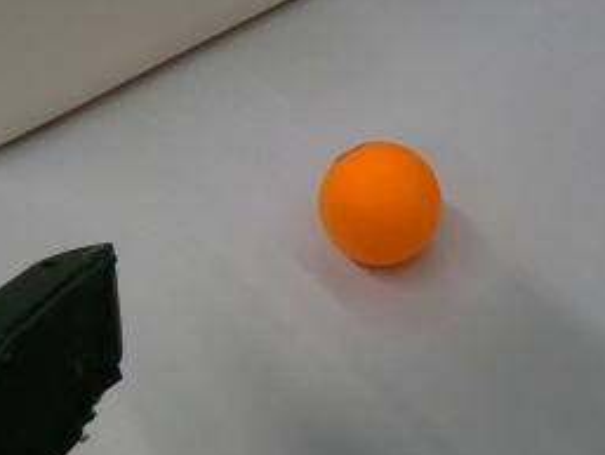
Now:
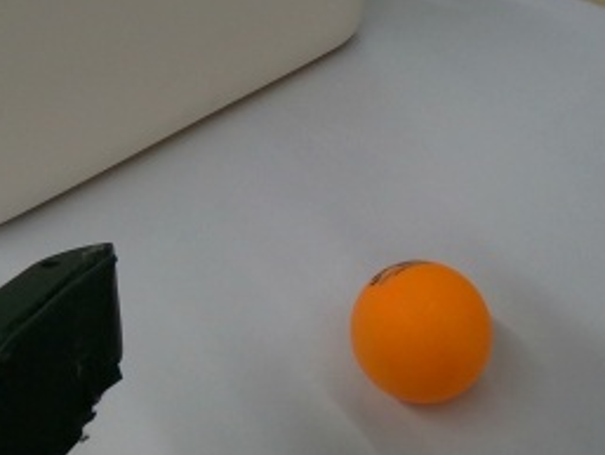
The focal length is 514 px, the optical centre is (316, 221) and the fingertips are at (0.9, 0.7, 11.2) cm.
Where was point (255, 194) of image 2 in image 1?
[235, 113]
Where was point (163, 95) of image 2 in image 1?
[148, 24]
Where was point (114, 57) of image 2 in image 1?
out of view
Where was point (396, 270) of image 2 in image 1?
[361, 148]
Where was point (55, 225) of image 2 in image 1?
[54, 145]
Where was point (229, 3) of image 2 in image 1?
out of view
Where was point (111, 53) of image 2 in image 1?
out of view
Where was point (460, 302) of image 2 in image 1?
[415, 175]
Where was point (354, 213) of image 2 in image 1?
[326, 124]
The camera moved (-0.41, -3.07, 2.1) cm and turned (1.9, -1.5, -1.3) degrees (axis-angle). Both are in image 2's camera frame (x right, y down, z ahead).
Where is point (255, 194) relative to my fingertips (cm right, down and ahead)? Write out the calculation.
Same point in image 1: (235, 113)
Lens distortion: small
With the camera's turn undone = (235, 113) rotated by (-1.9, 1.5, 1.3) degrees = (251, 129)
Parallax in y = 129 - 194 = -65 px
Pixels from centre = 129 - 221 = -92 px
Depth = (focal length * move down - pixels from centre * move ahead) / parallax = (514 * (-3.07) - (-92) * 2.1) / (-65) = (-1577.98 - (-193.2)) / (-65) = -1384.78 / (-65) = 21.3 cm
Right of the camera = (x - centre x) * depth / focal length = (255 - 316) * 21.3 / 514 = -2.5 cm
Down from the camera = (y - centre y) * depth / focal length = (194 - 221) * 21.3 / 514 = -1.1 cm
Offset = (right, down, depth) - fingertips = (-2.5, -1.1, 21.3) - (0.9, 0.7, 11.2) = (-3.4, -1.8, 10.1) cm
Would closing now pinch that exact spot? no
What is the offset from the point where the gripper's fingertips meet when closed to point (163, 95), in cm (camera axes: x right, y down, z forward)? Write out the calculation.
Same point in image 1: (148, 24)
Lens distortion: small
With the camera's turn undone = (148, 24) rotated by (-1.9, 1.5, 1.3) degrees = (169, 41)
Parallax in y = 41 - 95 = -54 px
Pixels from centre = 41 - 221 = -180 px
Depth = (focal length * move down - pixels from centre * move ahead) / parallax = (514 * (-3.07) - (-180) * 2.1) / (-54) = (-1577.98 - (-378)) / (-54) = -1199.98 / (-54) = 22.2 cm
Right of the camera = (x - centre x) * depth / focal length = (163 - 316) * 22.2 / 514 = -6.6 cm
Down from the camera = (y - centre y) * depth / focal length = (95 - 221) * 22.2 / 514 = -5.4 cm
Offset = (right, down, depth) - fingertips = (-6.6, -5.4, 22.2) - (0.9, 0.7, 11.2) = (-7.5, -6.1, 11.0) cm
Would closing now pinch that exact spot? no
